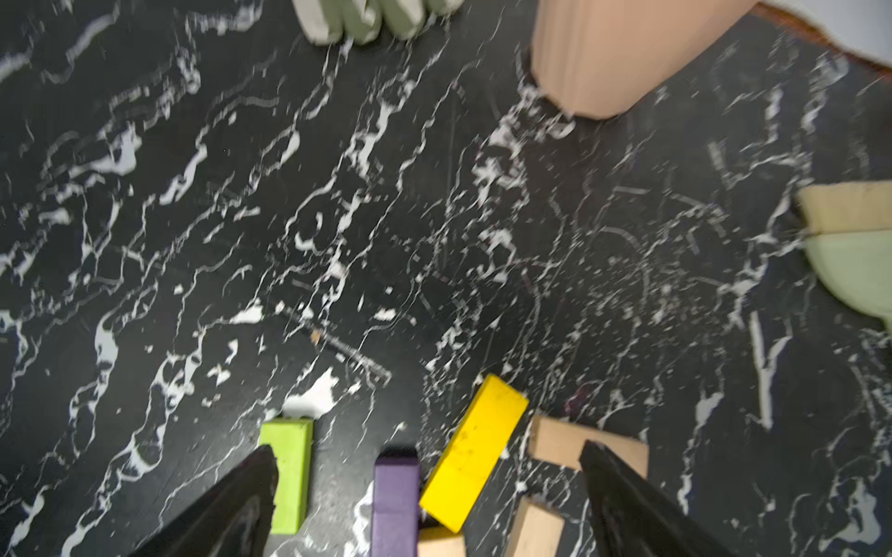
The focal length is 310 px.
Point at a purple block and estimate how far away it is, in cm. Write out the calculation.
Pixel: (397, 470)
Edge pixels: (372, 506), (418, 508)
Apparent span = √((418 − 372)² + (508 − 506)²) = 46 px
Physical span ≈ 3.0 cm
Depth = focal length × physical span / apparent span = 310 × 3.0 / 46 = 20.2 cm
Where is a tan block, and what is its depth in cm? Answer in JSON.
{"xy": [559, 439], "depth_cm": 20.9}
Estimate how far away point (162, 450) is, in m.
0.21
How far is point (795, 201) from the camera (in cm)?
26.4
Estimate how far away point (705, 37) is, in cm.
18.2
